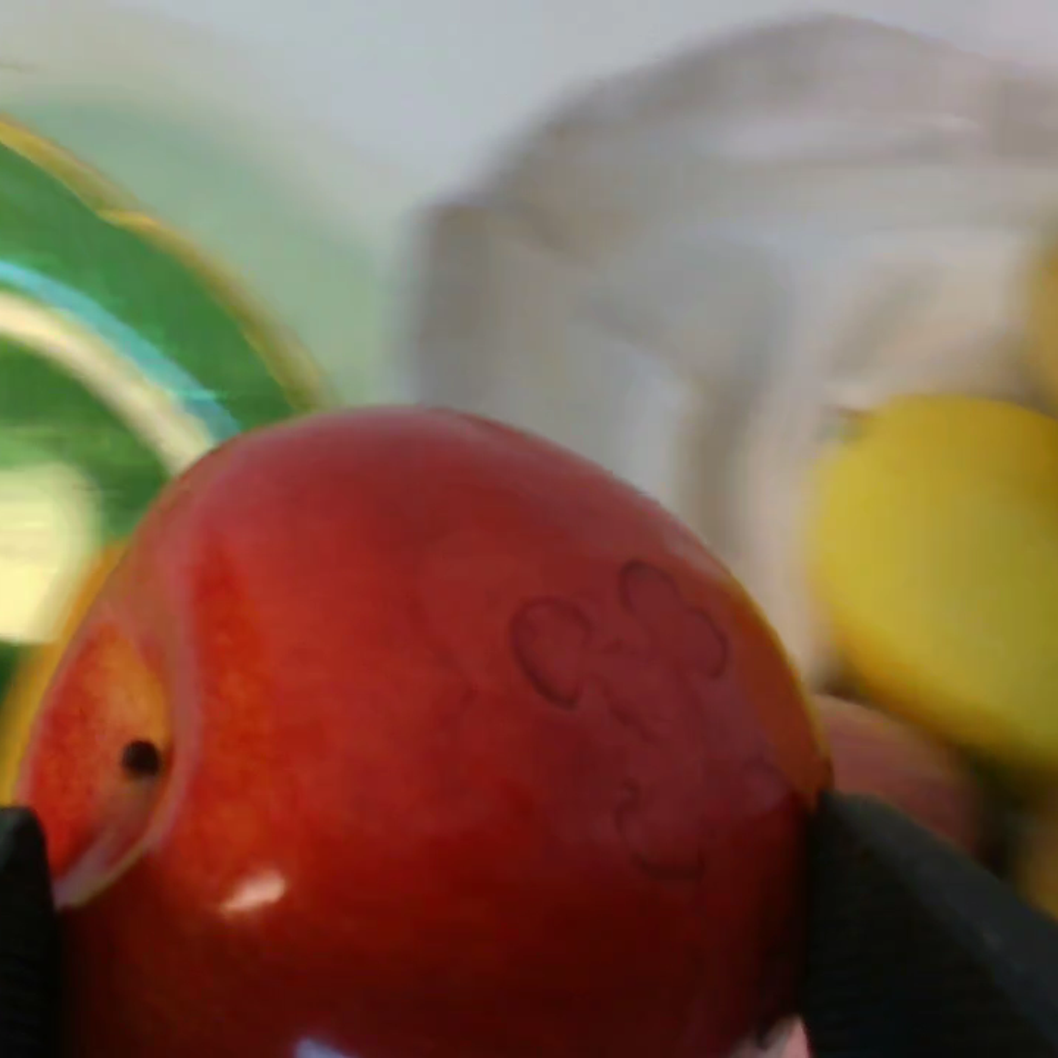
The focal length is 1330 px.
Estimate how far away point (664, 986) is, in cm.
10.3
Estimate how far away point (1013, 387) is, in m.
0.253
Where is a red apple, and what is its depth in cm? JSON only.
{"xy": [422, 769], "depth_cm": 10.0}
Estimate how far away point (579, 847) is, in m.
0.100
